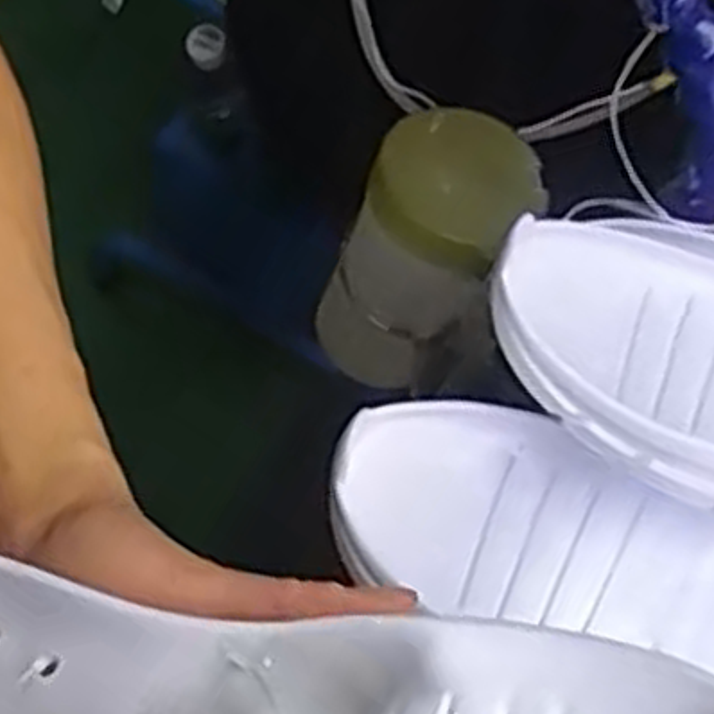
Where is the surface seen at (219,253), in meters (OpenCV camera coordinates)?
(-0.136, -0.102, 1.179)

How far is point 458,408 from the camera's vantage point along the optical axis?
1.378ft

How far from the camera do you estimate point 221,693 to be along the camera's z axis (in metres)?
0.29

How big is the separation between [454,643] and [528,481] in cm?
15.5

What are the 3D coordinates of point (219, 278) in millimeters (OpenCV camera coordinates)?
(-138, -78, 1195)

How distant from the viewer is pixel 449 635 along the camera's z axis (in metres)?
0.28

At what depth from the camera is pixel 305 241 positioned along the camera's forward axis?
3.605 ft

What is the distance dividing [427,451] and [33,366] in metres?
0.14

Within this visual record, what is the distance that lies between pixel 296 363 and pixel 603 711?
3.038 ft

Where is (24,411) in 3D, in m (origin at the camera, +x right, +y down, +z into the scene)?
(-0.101, 0.016, 0.358)

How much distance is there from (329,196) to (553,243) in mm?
645

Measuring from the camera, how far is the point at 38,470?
349 millimetres

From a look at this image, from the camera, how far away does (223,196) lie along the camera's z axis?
112.7 cm

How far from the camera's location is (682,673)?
248 millimetres

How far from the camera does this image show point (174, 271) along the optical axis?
1.25m

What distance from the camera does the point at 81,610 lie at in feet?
0.96
